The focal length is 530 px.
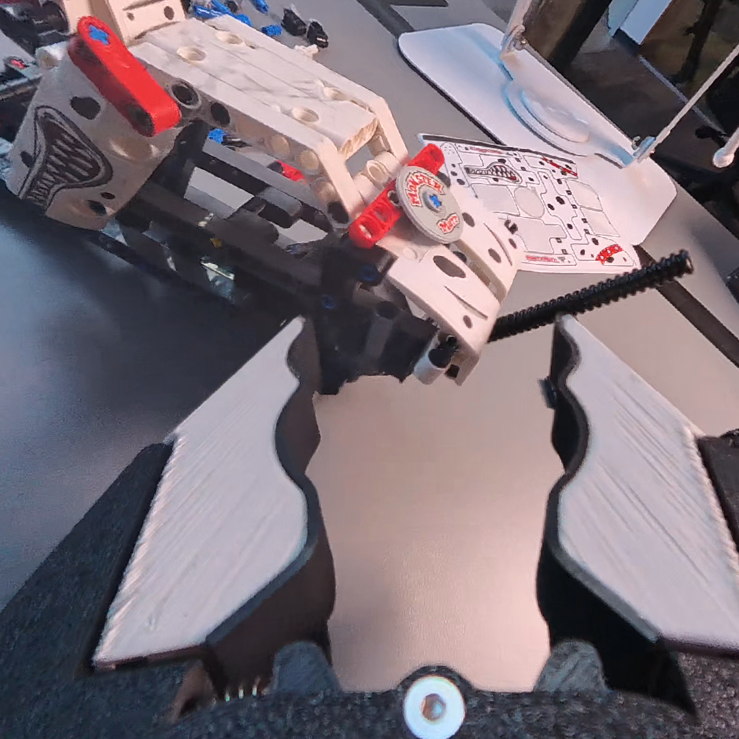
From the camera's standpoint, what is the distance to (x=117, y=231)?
18.3 centimetres

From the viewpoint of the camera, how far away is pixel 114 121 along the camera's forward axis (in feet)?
0.438

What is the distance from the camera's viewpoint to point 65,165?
149mm

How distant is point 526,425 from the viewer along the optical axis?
0.729 ft

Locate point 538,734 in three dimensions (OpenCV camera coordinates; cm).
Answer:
(1.7, 3.5, 4.8)

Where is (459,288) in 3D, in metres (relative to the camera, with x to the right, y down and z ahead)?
(0.026, -0.022, 0.139)

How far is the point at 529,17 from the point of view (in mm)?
2258

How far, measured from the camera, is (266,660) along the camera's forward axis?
0.230 ft

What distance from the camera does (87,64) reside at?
0.122 metres

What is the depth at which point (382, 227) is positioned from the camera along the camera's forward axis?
0.132m

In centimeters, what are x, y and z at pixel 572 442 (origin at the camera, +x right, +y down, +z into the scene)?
(4.0, 1.4, 9.8)

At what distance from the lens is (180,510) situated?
0.082 m
